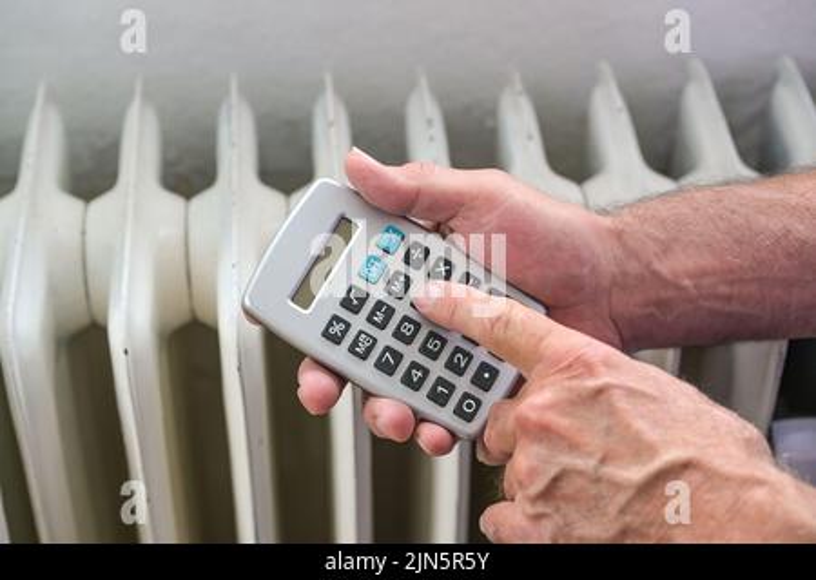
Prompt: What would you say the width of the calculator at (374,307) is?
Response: I'd put it at 0.073 meters.

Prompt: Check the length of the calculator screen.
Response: It measures roughly 0.043 meters.

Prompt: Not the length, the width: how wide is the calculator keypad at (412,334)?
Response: Best guess: 0.063 meters.

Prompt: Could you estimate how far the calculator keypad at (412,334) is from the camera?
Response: Close to 0.783 meters.

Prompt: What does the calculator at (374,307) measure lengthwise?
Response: I'd guess 0.116 meters.

